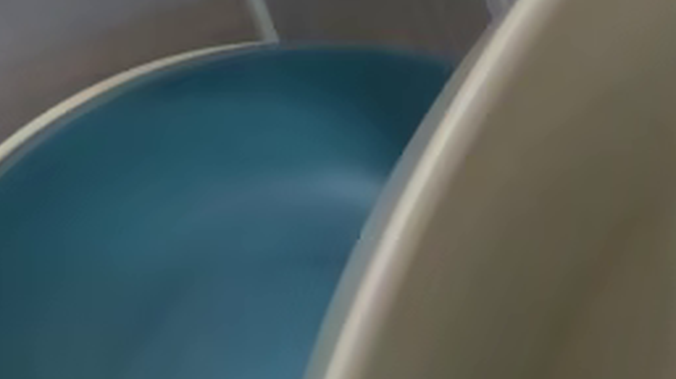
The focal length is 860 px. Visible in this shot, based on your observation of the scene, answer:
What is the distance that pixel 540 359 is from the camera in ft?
0.381

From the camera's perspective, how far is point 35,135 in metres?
0.175

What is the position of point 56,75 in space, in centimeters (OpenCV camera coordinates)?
(-7.9, -3.2, 23.5)

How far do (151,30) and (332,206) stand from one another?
0.257ft

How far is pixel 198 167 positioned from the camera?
200 millimetres

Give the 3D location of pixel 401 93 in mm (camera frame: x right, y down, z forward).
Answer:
(14, -23, 206)

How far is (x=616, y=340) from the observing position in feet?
0.396

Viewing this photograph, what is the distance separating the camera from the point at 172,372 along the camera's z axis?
210 millimetres

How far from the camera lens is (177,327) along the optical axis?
210 millimetres

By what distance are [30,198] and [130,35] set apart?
0.078 m

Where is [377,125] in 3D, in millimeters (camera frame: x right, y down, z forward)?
(9, -16, 208)

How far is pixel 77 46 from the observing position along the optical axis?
0.238 m

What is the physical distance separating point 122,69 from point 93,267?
0.069 metres

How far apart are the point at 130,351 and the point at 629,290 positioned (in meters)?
0.128

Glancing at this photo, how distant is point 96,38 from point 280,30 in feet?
0.177

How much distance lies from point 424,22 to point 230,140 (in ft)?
0.312

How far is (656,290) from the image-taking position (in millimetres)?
121

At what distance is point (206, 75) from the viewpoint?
19.0 centimetres
